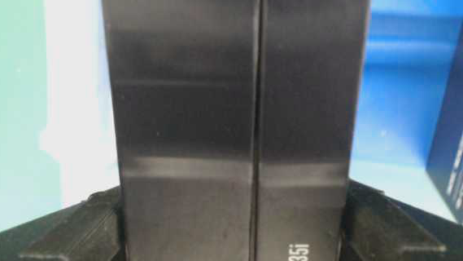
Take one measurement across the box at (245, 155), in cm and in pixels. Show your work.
True span ~ 4.9 cm
Endpoints: (118, 155), (349, 155)
Span in the image = 349 - 118 = 231 px
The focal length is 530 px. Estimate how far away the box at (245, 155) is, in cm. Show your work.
Distance = focal length * true span / span in the image = 530 * 4.9 / 231 = 11.2 cm
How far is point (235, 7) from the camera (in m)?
0.096
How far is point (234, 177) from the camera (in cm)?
11.4
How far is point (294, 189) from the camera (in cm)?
11.5
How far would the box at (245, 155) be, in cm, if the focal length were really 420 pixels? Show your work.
Distance = focal length * true span / span in the image = 420 * 4.9 / 231 = 8.9 cm
